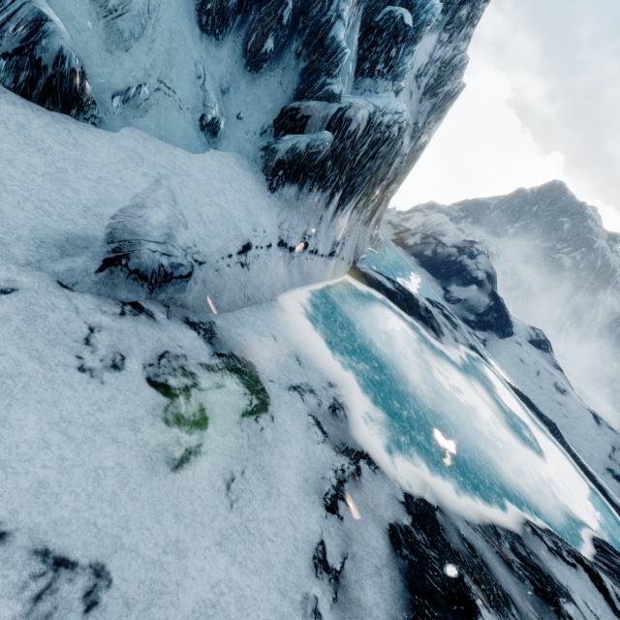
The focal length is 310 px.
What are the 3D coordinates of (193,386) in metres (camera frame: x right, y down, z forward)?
(-1.56, 1.01, 4.14)

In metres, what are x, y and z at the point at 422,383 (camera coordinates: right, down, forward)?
(4.47, 2.90, 12.27)

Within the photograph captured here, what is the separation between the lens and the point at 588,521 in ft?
46.7

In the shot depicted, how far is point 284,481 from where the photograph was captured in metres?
4.24

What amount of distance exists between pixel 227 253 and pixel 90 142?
2.82 meters

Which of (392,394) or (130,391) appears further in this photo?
(392,394)

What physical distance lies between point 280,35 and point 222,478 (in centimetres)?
965

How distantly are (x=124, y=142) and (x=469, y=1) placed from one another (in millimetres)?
24879

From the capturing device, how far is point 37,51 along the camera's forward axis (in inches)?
164

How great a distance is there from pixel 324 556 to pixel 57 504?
3033mm

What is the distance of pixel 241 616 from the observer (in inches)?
114

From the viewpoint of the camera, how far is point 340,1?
8.05 meters

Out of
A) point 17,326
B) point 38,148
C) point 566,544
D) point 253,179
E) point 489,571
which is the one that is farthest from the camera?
point 566,544

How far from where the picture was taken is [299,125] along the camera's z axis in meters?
8.49

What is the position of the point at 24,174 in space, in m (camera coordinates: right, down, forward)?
(-3.76, -1.78, 4.09)

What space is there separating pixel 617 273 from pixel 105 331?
9497 cm

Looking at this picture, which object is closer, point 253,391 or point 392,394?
point 253,391

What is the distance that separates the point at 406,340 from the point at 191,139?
11.8 m

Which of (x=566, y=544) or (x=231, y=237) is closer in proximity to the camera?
(x=231, y=237)

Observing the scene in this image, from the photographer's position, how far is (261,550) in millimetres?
3416

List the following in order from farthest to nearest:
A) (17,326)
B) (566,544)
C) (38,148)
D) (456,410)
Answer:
(456,410), (566,544), (38,148), (17,326)

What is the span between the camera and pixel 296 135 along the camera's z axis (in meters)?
8.53

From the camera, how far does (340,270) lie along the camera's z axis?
44.1 ft
